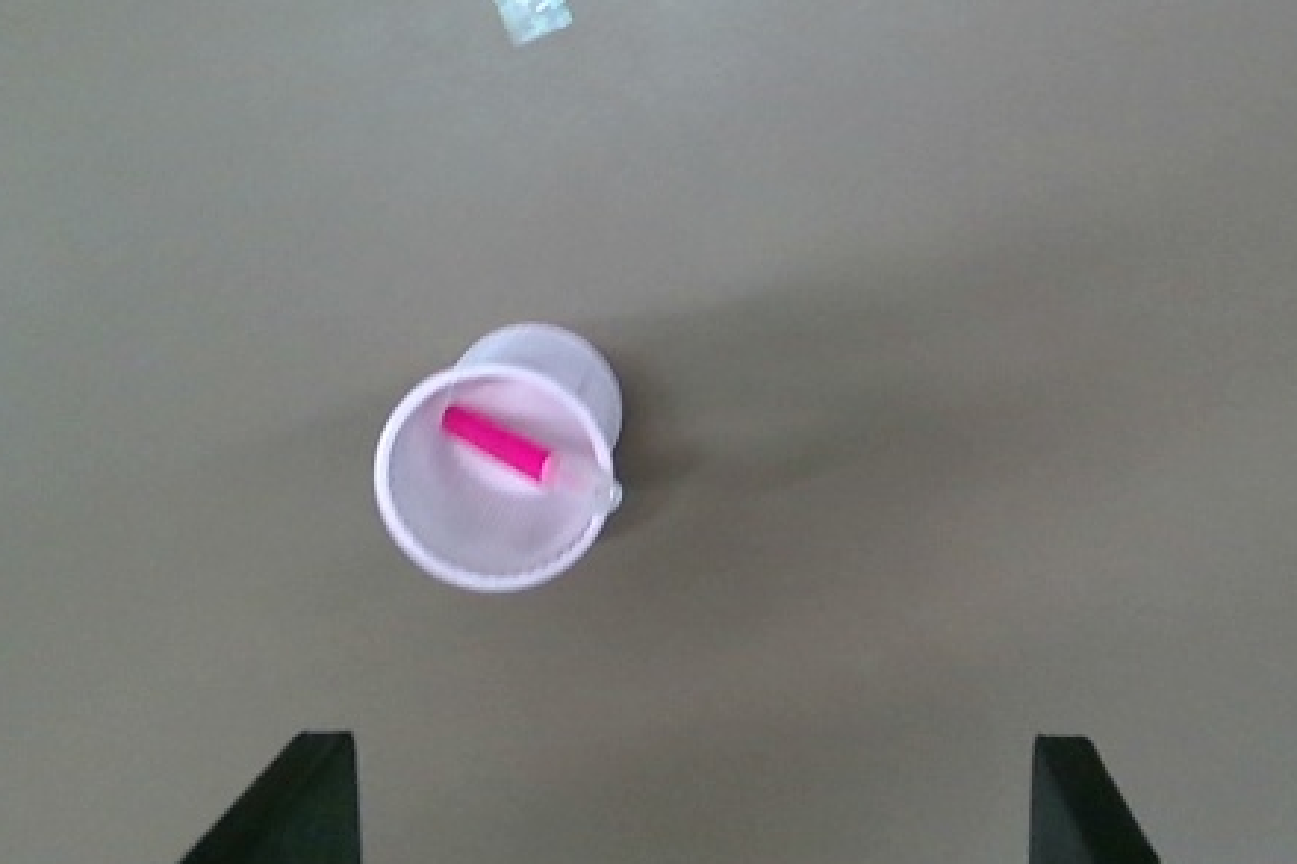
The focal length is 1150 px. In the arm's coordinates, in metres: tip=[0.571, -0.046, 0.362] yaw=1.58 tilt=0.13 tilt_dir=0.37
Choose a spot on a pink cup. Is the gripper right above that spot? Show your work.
Pink cup: pixel (549, 378)
Spot straight below the gripper: (713, 296)
Offset right in the image ≈ -0.062 m
Offset up in the image ≈ -0.013 m
Image right, in the arm's axes = (cos(yaw), sin(yaw)) = (cos(1.58), sin(1.58)) = (-0.009, 1.000)
Image up, in the arm's axes = (-sin(yaw), cos(yaw)) = (-1.000, -0.009)
Move = offset right · image right + offset up · image up = -0.062 · (-0.009, 1.000) + (-0.013) · (-1.000, -0.009) = (0.014, -0.062) m
New position = tip + move = (0.571, -0.046) + (0.014, -0.062) = (0.585, -0.108) m
Distance to move = √(0.014² + (-0.062)²) = 0.064 m
Lined up (within 0.02 m)? 0.064 ≥ 0.02, so no
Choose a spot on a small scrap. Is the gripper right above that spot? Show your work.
Small scrap: pixel (529, 1)
Spot straight below the gripper: (713, 296)
Offset right in the image ≈ -0.076 m
Offset up in the image ≈ 0.132 m
Image right, in the arm's axes = (cos(yaw), sin(yaw)) = (cos(1.58), sin(1.58)) = (-0.009, 1.000)
Image up, in the arm's axes = (-sin(yaw), cos(yaw)) = (-1.000, -0.009)
Move = offset right · image right + offset up · image up = -0.076 · (-0.009, 1.000) + 0.132 · (-1.000, -0.009) = (-0.131, -0.077) m
New position = tip + move = (0.571, -0.046) + (-0.131, -0.077) = (0.440, -0.123) m
Distance to move = √((-0.131)² + (-0.077)²) = 0.152 m
Lined up (within 0.02 m)? 0.152 ≥ 0.02, so no
